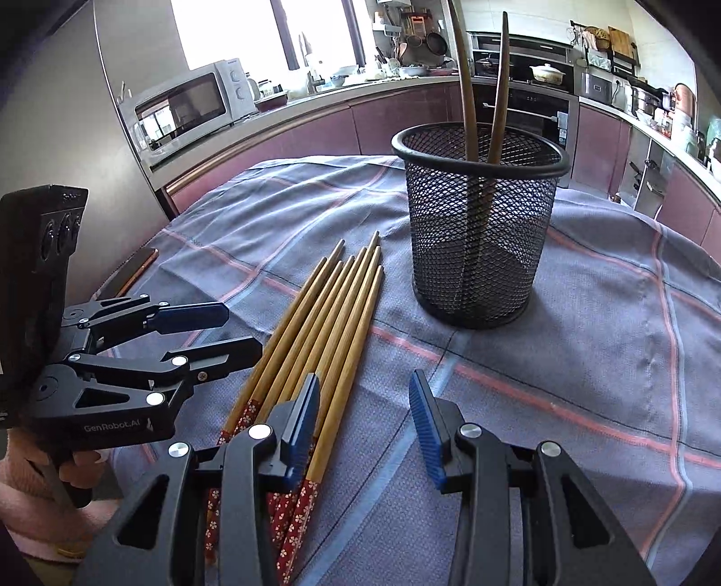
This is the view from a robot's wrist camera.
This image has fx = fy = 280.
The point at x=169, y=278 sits 24.6cm from the camera.
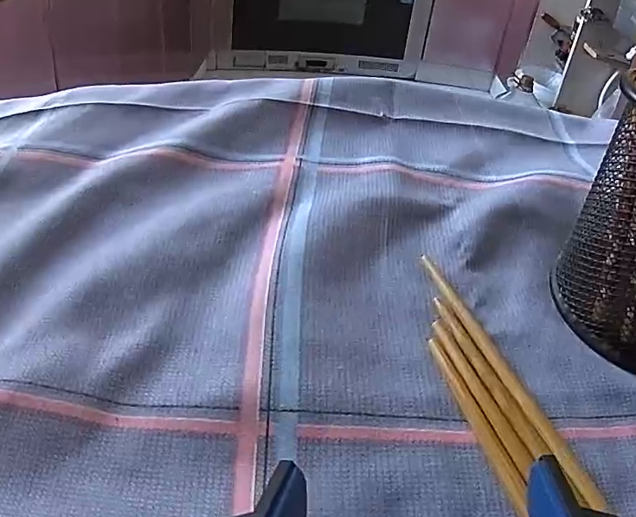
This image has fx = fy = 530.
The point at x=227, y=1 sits 207.2cm from the camera.
